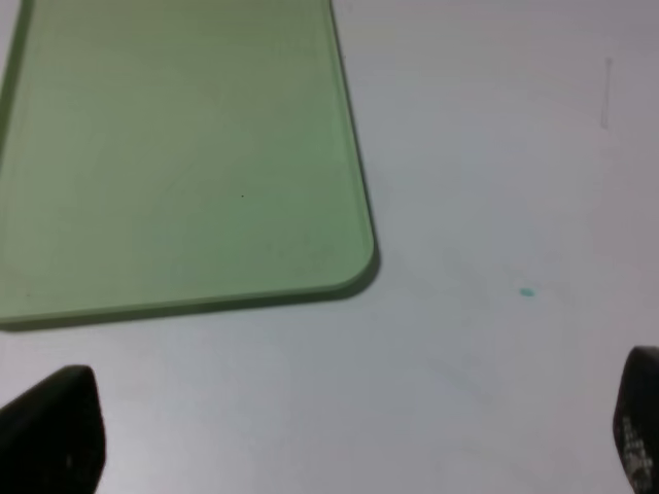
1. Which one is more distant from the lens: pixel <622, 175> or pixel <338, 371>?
pixel <622, 175>
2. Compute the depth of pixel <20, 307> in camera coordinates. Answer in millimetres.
about 404 millimetres
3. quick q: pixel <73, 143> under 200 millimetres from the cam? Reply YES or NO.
NO
